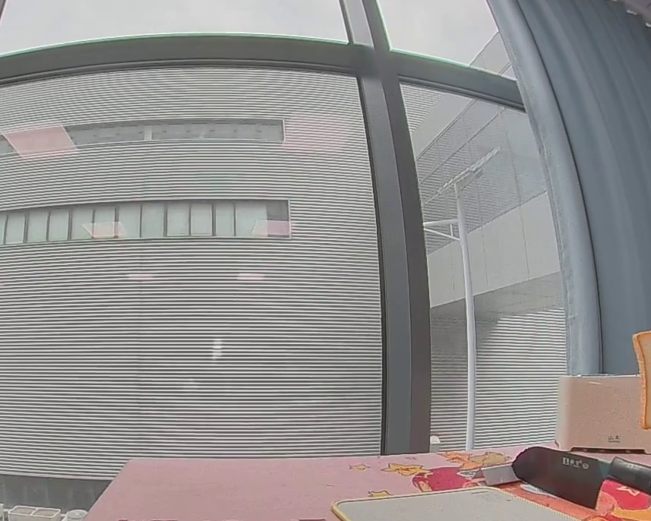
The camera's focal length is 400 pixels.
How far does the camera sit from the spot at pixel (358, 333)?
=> It's 4.0 ft away.
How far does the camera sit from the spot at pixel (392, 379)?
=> It's 3.8 ft away.
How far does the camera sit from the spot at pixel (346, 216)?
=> It's 4.3 ft away.
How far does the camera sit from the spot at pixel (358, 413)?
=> It's 3.8 ft away.
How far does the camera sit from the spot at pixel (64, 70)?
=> It's 3.8 ft away.
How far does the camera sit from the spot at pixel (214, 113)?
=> It's 4.2 ft away.
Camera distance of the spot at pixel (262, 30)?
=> Roughly 4.7 ft from the viewpoint.
